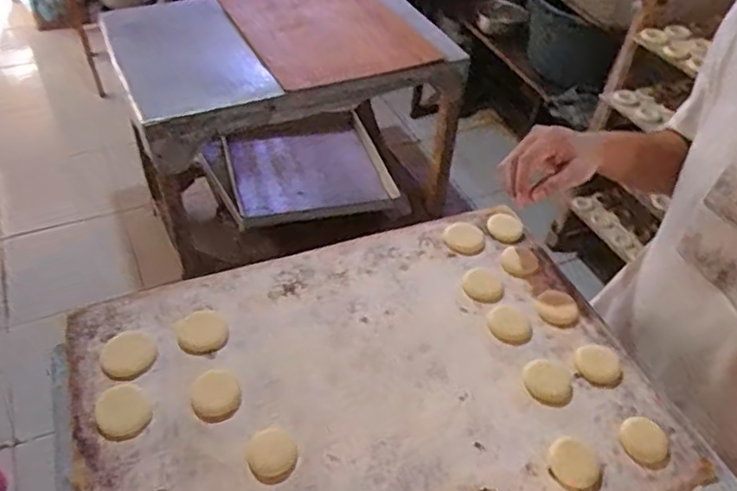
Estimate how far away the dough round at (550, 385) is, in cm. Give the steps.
Endpoints: (522, 380), (572, 380)
True size ≈ 5.5 cm
Size in the image = 572 - 522 = 50 px
Focal length ≈ 620 px
Distance = focal length * true size / size in the image = 620 * 5.5 / 50 = 68.2 cm
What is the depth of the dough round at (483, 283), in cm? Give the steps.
Endpoints: (461, 285), (503, 285)
True size ≈ 5.3 cm
Size in the image = 503 - 461 = 42 px
Distance = focal length * true size / size in the image = 620 * 5.3 / 42 = 78.2 cm
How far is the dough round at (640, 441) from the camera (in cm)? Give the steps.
Endpoints: (619, 440), (668, 440)
True size ≈ 5.1 cm
Size in the image = 668 - 619 = 49 px
Distance = focal length * true size / size in the image = 620 * 5.1 / 49 = 64.5 cm
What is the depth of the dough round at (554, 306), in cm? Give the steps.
Endpoints: (535, 308), (578, 308)
True size ≈ 5.3 cm
Size in the image = 578 - 535 = 43 px
Distance = focal length * true size / size in the image = 620 * 5.3 / 43 = 76.4 cm
